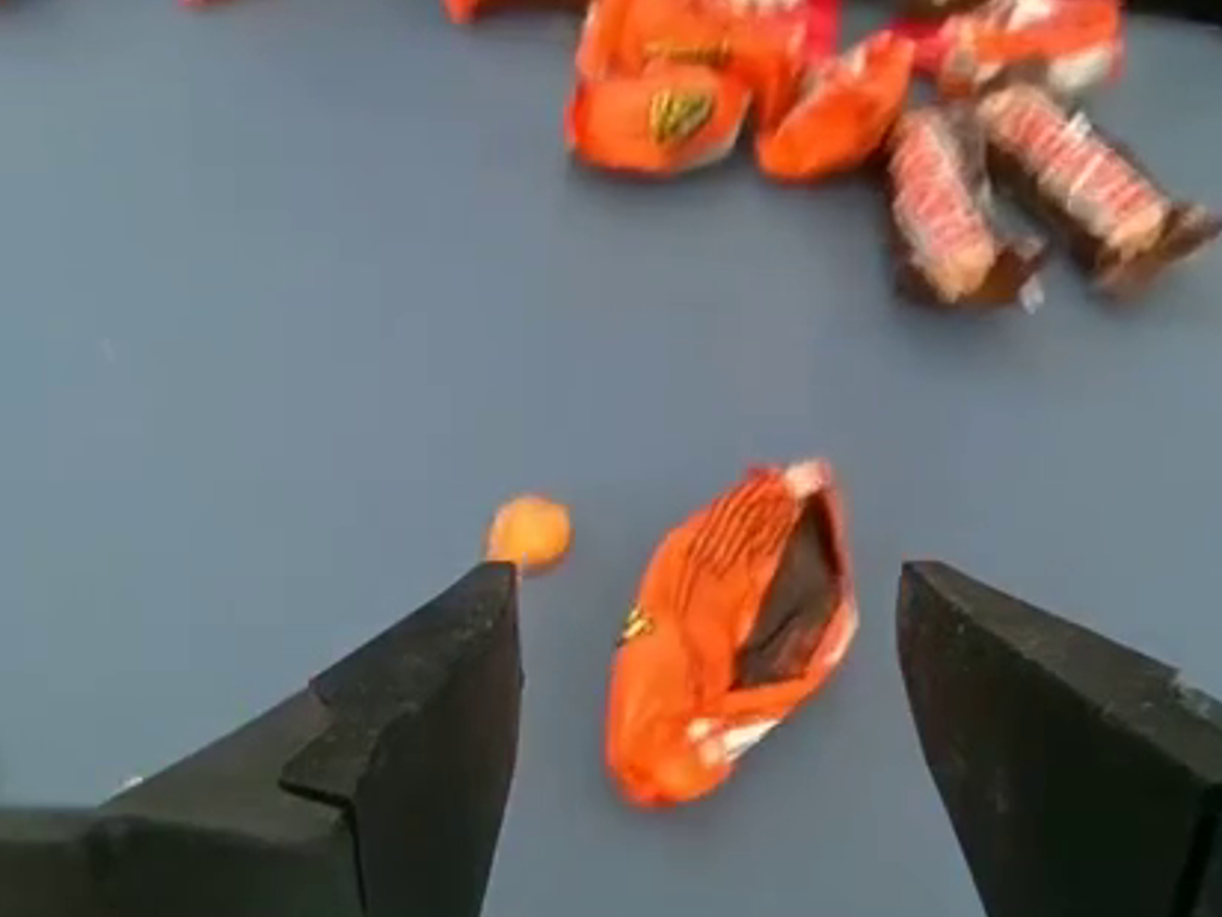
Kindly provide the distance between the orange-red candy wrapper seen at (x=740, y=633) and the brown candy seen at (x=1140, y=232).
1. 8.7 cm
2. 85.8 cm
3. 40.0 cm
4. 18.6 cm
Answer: 4
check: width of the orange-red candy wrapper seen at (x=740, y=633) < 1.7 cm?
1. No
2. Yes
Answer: 1
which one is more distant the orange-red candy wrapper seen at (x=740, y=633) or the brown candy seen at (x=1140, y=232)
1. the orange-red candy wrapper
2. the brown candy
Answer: 2
